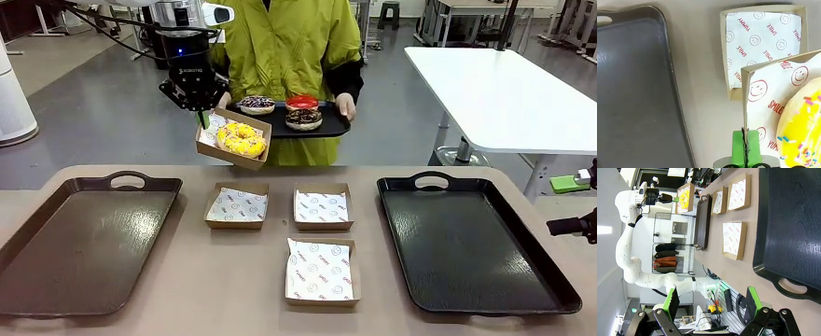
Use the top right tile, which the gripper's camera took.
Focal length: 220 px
measured depth of the brown tray located at (620, 103): 408 mm
farther from camera (the surface at (737, 158) vs the surface at (693, 35)): the surface at (693, 35)
which nearer the surface at (654, 45) or the surface at (673, 132): the surface at (654, 45)
